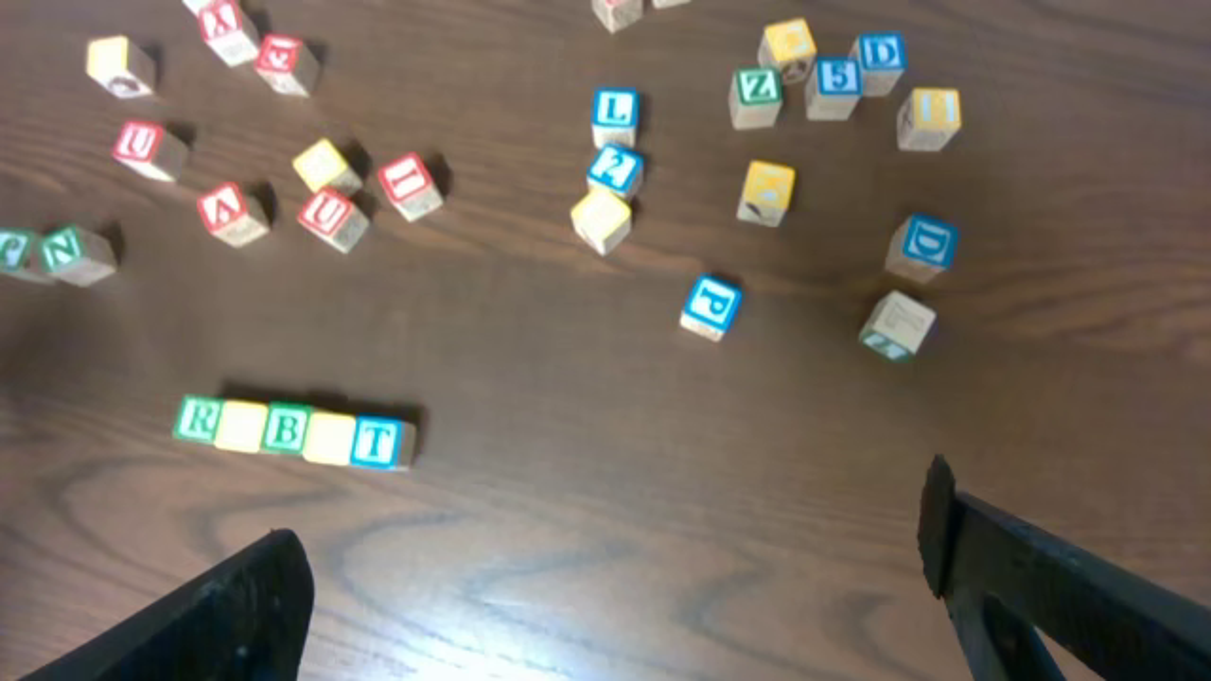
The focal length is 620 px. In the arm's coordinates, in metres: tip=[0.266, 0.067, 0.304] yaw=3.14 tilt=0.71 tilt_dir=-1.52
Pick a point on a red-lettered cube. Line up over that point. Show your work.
Red-lettered cube: at (333, 220)
Spot straight below the gripper: (623, 524)
Error right in the picture ≈ -0.198 m
Error up in the picture ≈ 0.200 m
Picture right, in the arm's axes = (cos(yaw), sin(yaw)) = (cos(3.14), sin(3.14)) = (-1.000, 0.002)
Picture up, in the arm's axes = (-sin(yaw), cos(yaw)) = (-0.002, -1.000)
Move = error right · picture right + error up · picture up = -0.198 · (-1.000, 0.002) + 0.200 · (-0.002, -1.000) = (0.198, -0.200) m
Goal = tip + move = (0.266, 0.067) + (0.198, -0.200) = (0.464, -0.133) m
Length of the move = √(0.198² + (-0.200)²) = 0.281 m
Already lined up (within 0.02 m)? 0.281 ≥ 0.02, so no
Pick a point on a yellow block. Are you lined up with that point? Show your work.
Yellow block: at (241, 422)
Spot straight below the gripper: (623, 524)
Error right in the picture ≈ -0.245 m
Error up in the picture ≈ 0.061 m
Picture right, in the arm's axes = (cos(yaw), sin(yaw)) = (cos(3.14), sin(3.14)) = (-1.000, 0.002)
Picture up, in the arm's axes = (-sin(yaw), cos(yaw)) = (-0.002, -1.000)
Move = error right · picture right + error up · picture up = -0.245 · (-1.000, 0.002) + 0.061 · (-0.002, -1.000) = (0.245, -0.061) m
Goal = tip + move = (0.266, 0.067) + (0.245, -0.061) = (0.511, 0.006) m
Length of the move = √(0.245² + (-0.061)²) = 0.252 m
Lined up (within 0.02 m)? 0.252 ≥ 0.02, so no
